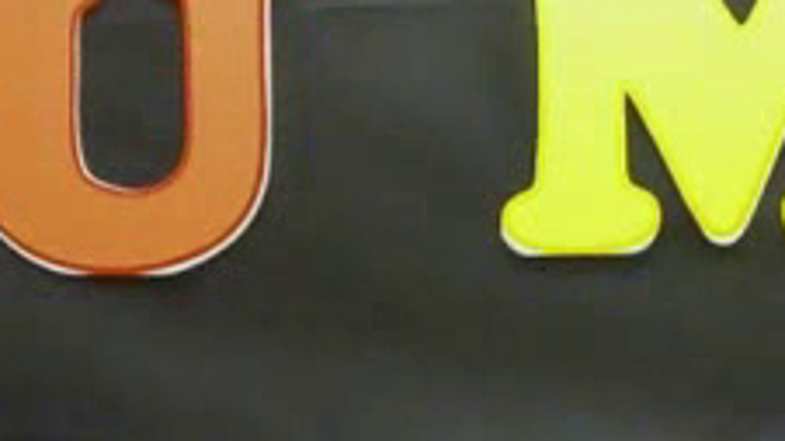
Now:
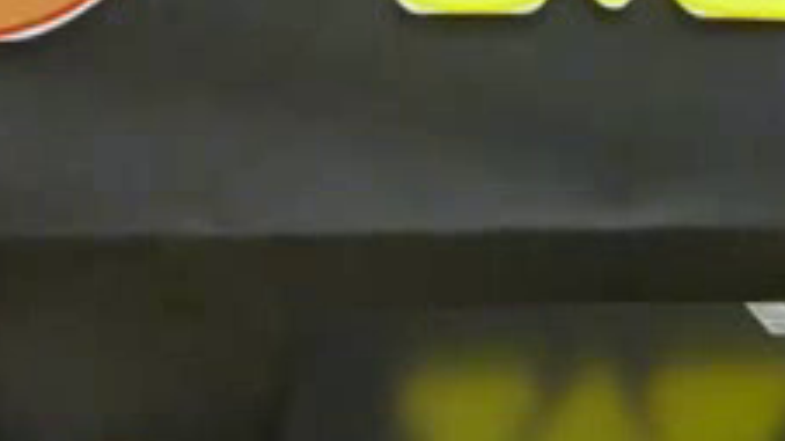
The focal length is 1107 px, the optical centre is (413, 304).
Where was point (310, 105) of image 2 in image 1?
[428, 343]
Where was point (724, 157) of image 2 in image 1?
out of view
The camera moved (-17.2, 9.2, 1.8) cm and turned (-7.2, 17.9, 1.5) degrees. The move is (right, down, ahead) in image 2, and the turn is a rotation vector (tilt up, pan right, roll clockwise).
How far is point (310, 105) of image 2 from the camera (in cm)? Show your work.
In image 1: (428, 343)
Lens distortion: too large to triangulate
Depth ≈ 78.2 cm
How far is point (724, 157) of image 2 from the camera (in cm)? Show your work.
In image 1: out of view, so can't triangulate
Depth ≈ 81.6 cm
